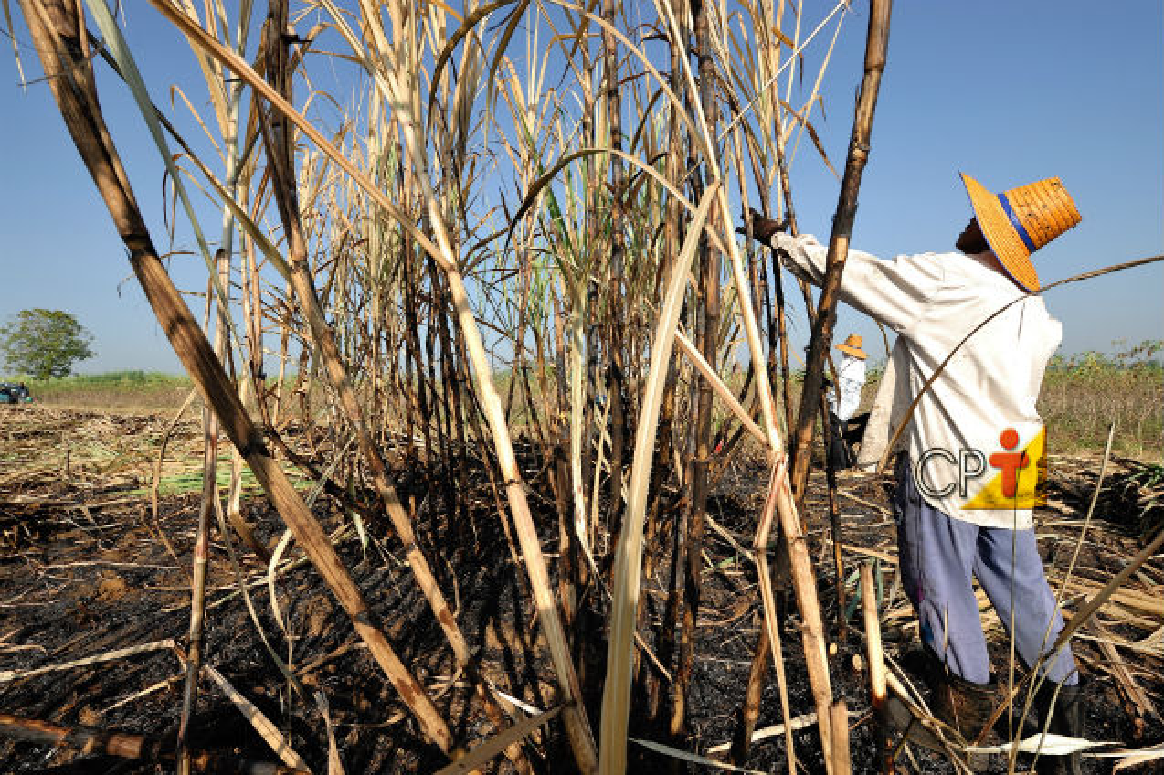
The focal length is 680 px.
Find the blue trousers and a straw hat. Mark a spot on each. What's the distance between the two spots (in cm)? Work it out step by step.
Blue trousers: pixel (952, 587), depth ≈ 188.0 cm
Straw hat: pixel (1022, 222), depth ≈ 187.3 cm
Offset across the image ≈ 102.9 cm
Depth offset = 188.0 − 187.3 = 0.7 cm
Distance = √(offset across the image² + depth offset²) = √(102.9² + 0.7²) = 102.9 cm
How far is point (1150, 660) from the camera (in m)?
2.089
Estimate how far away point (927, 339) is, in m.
1.857
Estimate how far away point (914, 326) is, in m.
1.869
